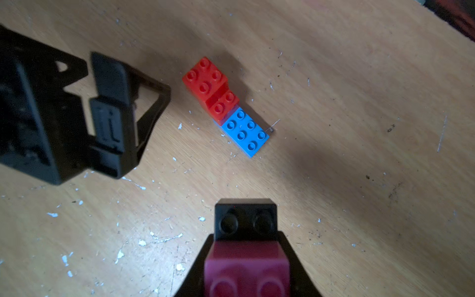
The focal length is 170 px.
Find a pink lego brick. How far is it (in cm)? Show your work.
Position in the image: (246, 267)
Endpoints: (204, 268), (289, 268)
Apparent size = 289 - 204 = 85 px
Physical size ≈ 3.3 cm
Distance from the camera = focal length · physical size / apparent size = 170 · 3.3 / 85 = 6.6 cm
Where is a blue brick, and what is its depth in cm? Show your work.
Position in the image: (240, 127)
Endpoints: (229, 117), (260, 147)
Apparent size = √((260 - 229)² + (147 - 117)²) = 43 px
Physical size ≈ 4.7 cm
Distance from the camera = focal length · physical size / apparent size = 170 · 4.7 / 43 = 18.6 cm
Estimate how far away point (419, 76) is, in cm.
23.1
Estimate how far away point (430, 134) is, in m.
0.219
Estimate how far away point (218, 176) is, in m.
0.202
